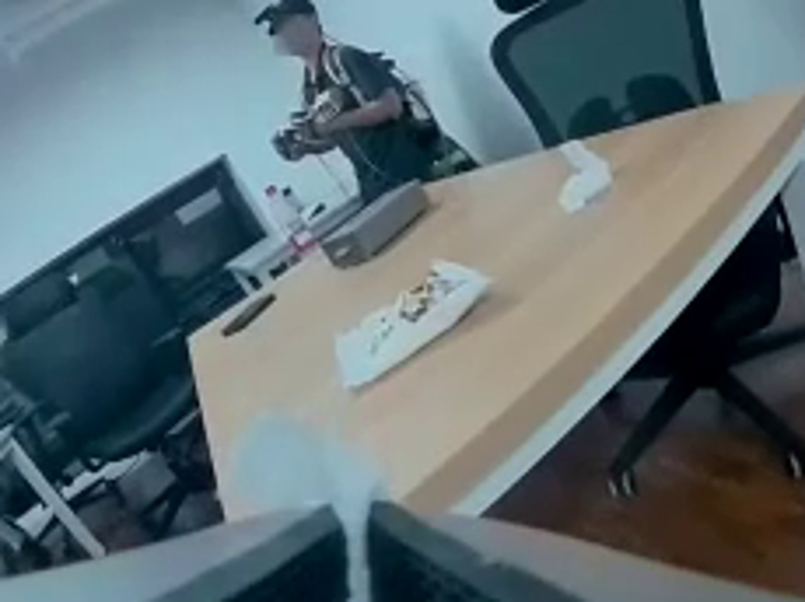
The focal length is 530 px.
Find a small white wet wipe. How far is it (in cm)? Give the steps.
Position in the image: (404, 327)
Endpoints: (341, 374), (473, 271)
Apparent size = √((473 - 341)² + (374 - 271)²) = 167 px
Actual size ≈ 17.5 cm
Distance from the camera = focal length · actual size / apparent size = 530 · 17.5 / 167 = 55.5 cm
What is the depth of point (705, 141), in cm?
55.8
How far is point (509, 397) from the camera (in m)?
0.35
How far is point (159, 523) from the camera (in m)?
2.11
